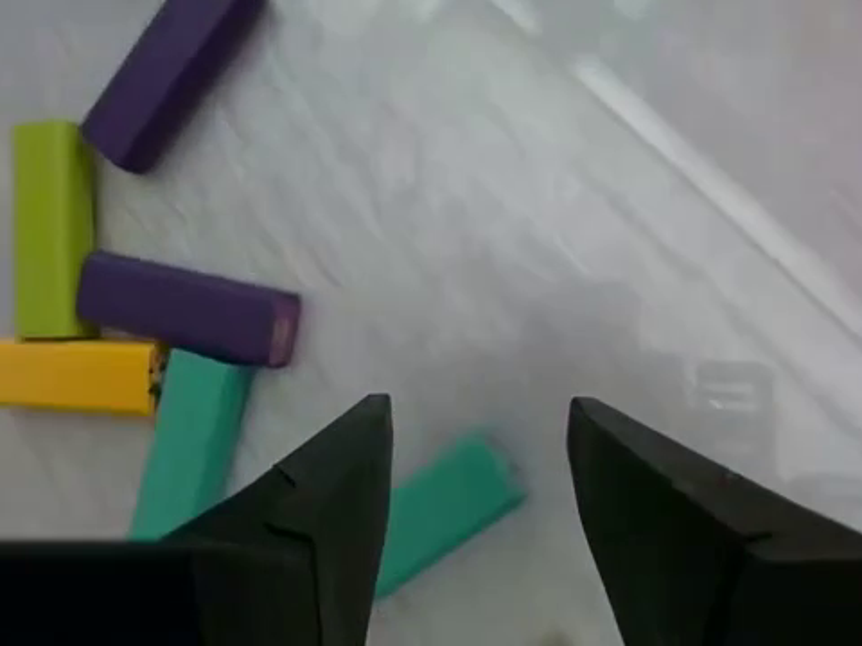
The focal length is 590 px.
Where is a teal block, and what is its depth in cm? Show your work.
Location: (446, 506)
Edges: (410, 478), (457, 547)
Span in pixels = √((457 - 410)² + (547 - 478)²) = 83 px
Actual span ≈ 2.4 cm
Distance = focal length · actual span / span in pixels = 590 · 2.4 / 83 = 17.1 cm
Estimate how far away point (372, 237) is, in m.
0.189
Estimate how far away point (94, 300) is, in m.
0.199
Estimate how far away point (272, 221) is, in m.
0.199
